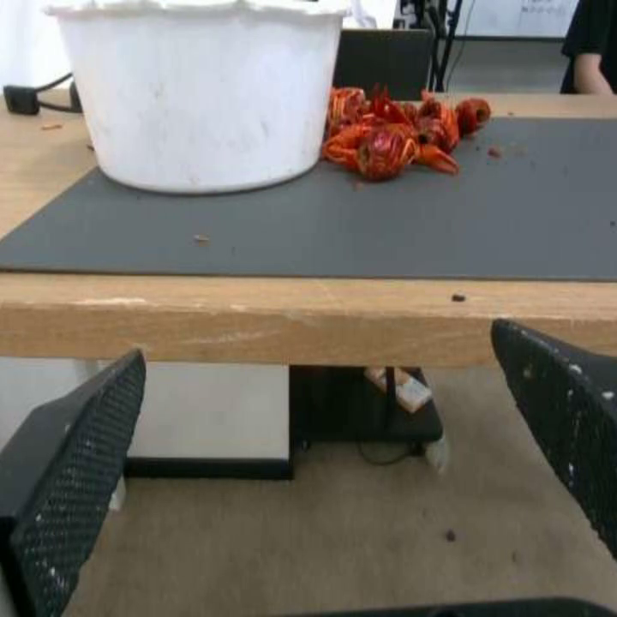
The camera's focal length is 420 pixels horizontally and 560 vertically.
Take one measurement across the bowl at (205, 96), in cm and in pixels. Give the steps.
Real size ≈ 17.5 cm
Opposite edges: (80, 96), (329, 96)
Size in pixels = 329 - 80 = 249 px
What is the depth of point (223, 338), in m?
0.182
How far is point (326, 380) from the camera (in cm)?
134.5
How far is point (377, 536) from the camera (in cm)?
101.3
